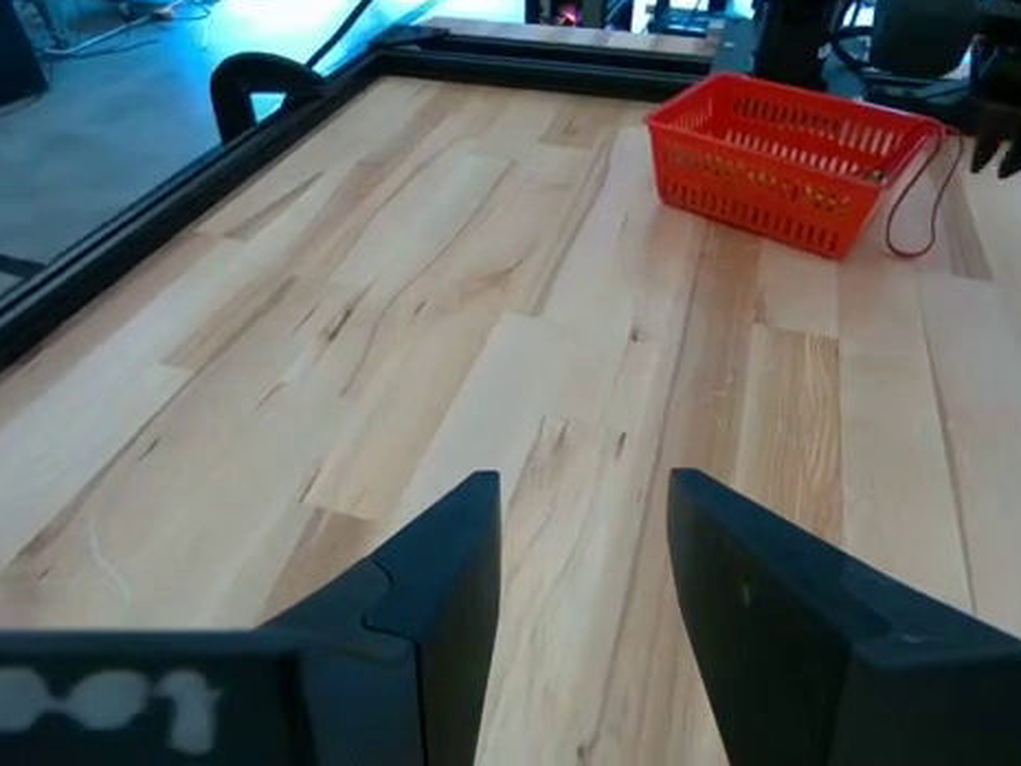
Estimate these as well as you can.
Query: Would the small red square plastic bin make it through a 7.9cm-wide passage? Reply YES or NO.
Result: NO.
Query: what is distance of the small red square plastic bin to the camera
Roughly is fine.
Result: About 39cm.
